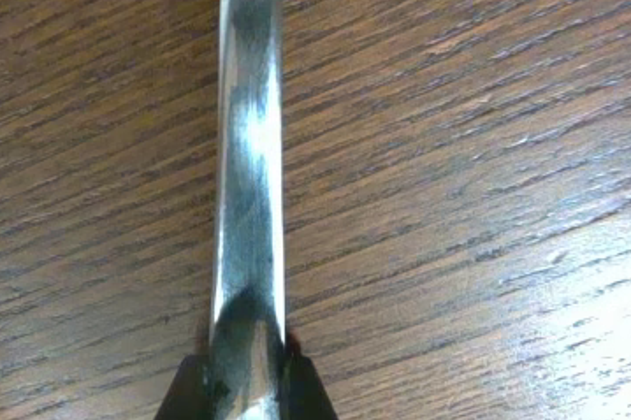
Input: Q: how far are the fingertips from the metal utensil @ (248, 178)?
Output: about 3.6 cm
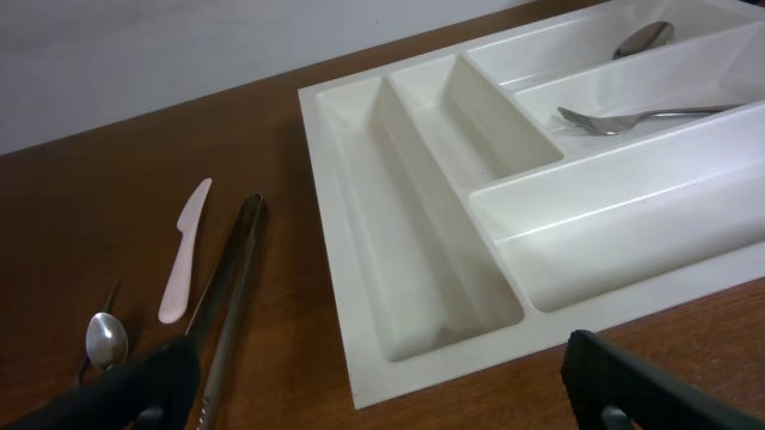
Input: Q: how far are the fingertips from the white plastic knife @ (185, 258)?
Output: about 28.3 cm
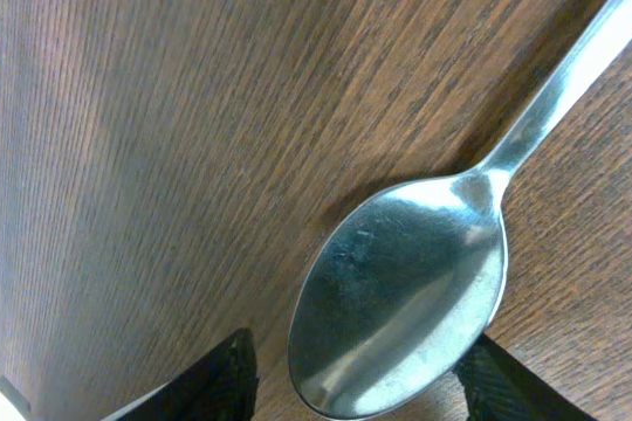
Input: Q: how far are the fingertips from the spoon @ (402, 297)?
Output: about 2.0 cm
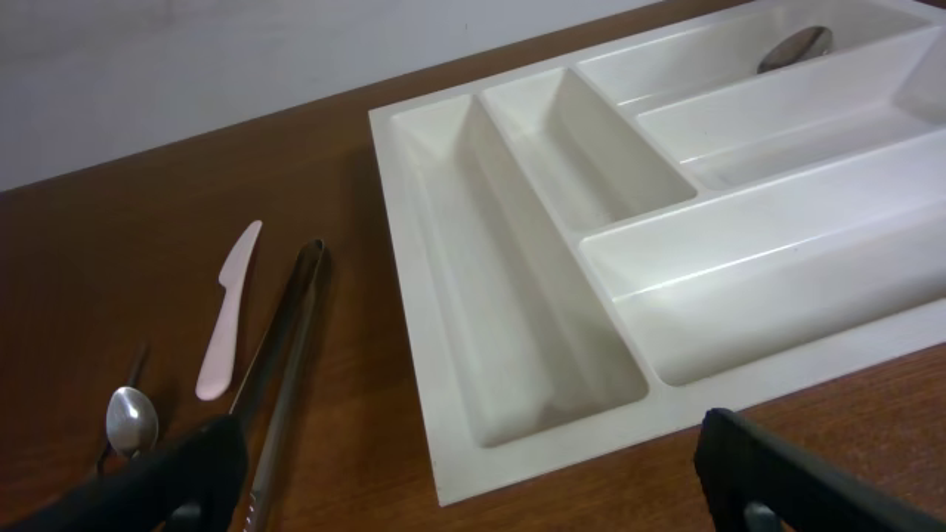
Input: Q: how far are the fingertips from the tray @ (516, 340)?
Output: about 17.9 cm
